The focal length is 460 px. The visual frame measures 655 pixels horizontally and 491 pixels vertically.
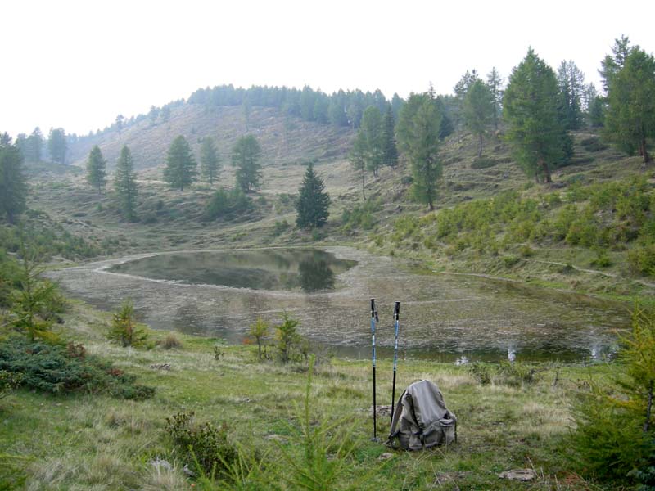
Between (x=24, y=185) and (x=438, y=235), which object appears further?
(x=24, y=185)

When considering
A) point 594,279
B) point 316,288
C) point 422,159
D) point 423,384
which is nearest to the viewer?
point 423,384

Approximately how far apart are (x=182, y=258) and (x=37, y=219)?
102ft

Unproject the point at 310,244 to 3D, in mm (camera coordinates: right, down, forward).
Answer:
(-2801, -205, 76438)

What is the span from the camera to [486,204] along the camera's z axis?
52.0 m

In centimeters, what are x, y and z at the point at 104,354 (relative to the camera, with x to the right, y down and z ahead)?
(-776, 380, 1592)

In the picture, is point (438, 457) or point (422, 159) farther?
point (422, 159)

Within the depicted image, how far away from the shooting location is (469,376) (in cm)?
1542

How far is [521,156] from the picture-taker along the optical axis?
54.1m

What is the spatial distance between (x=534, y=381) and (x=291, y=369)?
8530 millimetres

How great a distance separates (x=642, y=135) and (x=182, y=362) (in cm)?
5202

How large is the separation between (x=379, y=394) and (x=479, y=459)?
5.58 m

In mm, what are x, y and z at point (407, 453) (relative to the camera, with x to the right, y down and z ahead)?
(1447, 3778, 8305)

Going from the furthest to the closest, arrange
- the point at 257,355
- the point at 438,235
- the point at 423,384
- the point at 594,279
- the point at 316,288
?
1. the point at 438,235
2. the point at 316,288
3. the point at 594,279
4. the point at 257,355
5. the point at 423,384

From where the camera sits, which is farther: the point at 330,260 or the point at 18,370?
the point at 330,260

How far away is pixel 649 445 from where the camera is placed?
594cm

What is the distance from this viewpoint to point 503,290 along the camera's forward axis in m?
33.5

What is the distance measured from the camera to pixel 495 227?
152 feet

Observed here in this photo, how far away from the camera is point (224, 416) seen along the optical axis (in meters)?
10.5

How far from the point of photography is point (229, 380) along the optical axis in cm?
1466

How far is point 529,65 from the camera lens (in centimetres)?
5469

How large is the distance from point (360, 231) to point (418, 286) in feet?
126

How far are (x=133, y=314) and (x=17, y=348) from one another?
2042 cm
